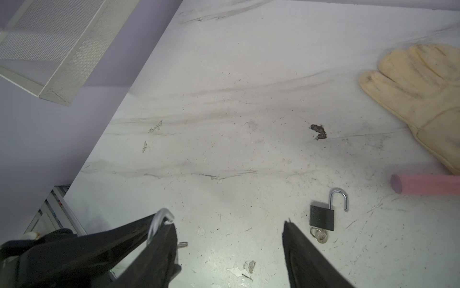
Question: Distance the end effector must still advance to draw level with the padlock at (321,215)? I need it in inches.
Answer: 4.3 in

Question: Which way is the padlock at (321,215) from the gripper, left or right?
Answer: right

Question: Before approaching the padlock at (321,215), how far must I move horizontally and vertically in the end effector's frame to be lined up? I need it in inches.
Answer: 5.8 in to the right, 4.7 in down

